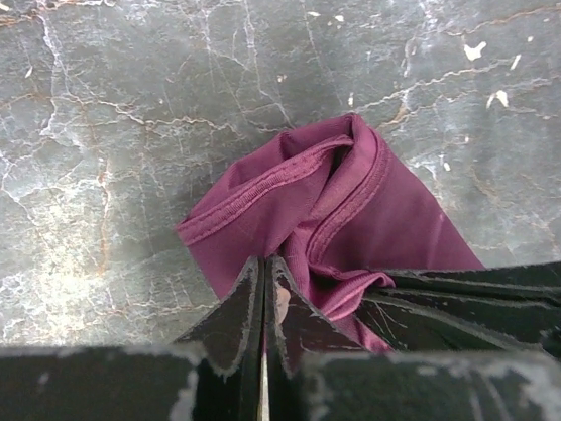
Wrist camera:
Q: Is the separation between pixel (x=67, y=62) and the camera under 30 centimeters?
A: Yes.
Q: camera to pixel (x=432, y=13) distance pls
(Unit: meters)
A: Pixel (x=432, y=13) has a depth from the camera of 0.185 meters.
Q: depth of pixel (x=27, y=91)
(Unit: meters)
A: In camera coordinates, pixel (x=27, y=91) has a depth of 0.144 meters.
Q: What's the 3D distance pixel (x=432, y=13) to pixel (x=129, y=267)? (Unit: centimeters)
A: The distance from pixel (x=432, y=13) to pixel (x=129, y=267) is 16.0 centimeters.
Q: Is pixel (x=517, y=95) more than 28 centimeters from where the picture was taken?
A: No.
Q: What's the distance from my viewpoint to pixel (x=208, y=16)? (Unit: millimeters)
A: Along the camera's viewing axis, pixel (x=208, y=16) is 159 millimeters out.
